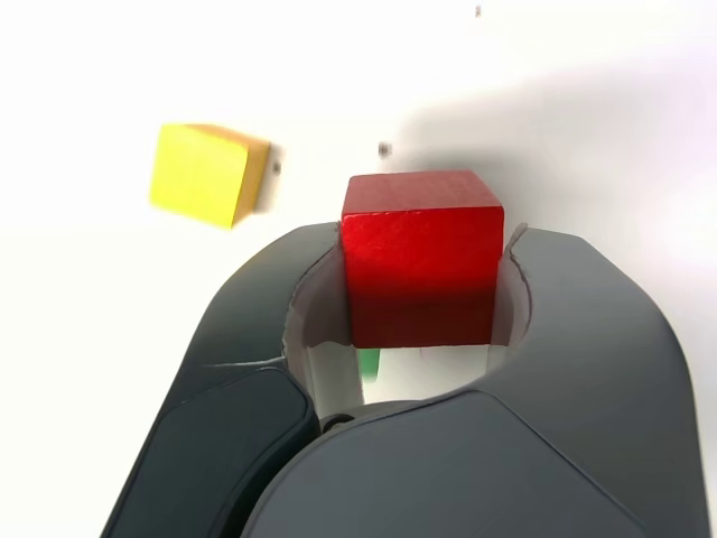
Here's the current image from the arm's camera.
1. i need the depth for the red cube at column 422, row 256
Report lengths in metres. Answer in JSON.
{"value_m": 0.106}
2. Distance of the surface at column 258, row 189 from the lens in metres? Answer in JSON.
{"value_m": 0.231}
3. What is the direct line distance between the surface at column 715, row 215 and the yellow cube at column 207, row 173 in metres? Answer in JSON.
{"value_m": 0.255}
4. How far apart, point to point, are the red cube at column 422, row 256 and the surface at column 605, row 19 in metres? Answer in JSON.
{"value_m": 0.175}
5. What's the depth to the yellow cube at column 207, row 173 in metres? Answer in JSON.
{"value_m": 0.194}
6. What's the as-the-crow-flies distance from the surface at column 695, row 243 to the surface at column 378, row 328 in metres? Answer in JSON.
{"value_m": 0.212}
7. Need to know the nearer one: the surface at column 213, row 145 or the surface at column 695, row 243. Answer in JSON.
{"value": "surface at column 213, row 145"}
